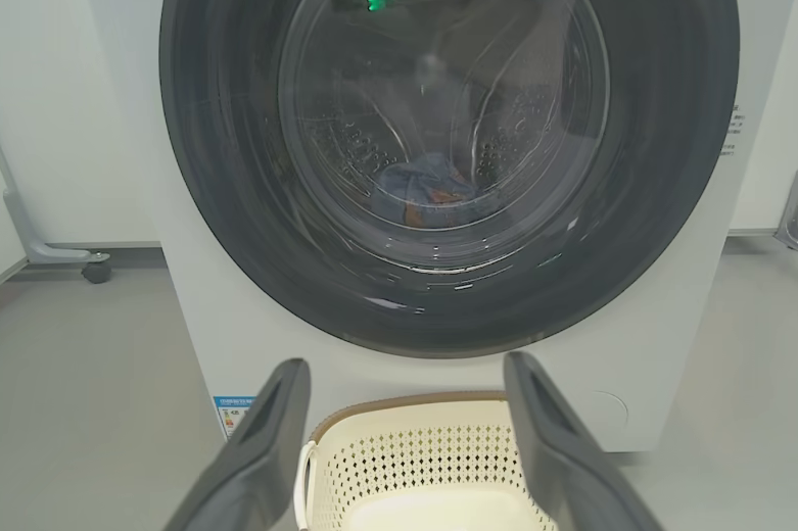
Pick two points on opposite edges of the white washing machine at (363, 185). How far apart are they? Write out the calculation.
Physical span: about 55.6 cm
Opposite edges: (146, 185), (739, 185)
Span in pixels = 739 - 146 = 593 px
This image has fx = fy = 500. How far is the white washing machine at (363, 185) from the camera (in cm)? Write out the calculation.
Depth = focal length * physical span / span in pixels = 500 * 55.6 / 593 = 46.9 cm
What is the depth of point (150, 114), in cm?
43.2
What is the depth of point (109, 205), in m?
1.07
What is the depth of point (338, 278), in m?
0.50
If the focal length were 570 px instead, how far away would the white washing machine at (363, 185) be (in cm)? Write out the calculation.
Depth = focal length * physical span / span in pixels = 570 * 55.6 / 593 = 53.4 cm
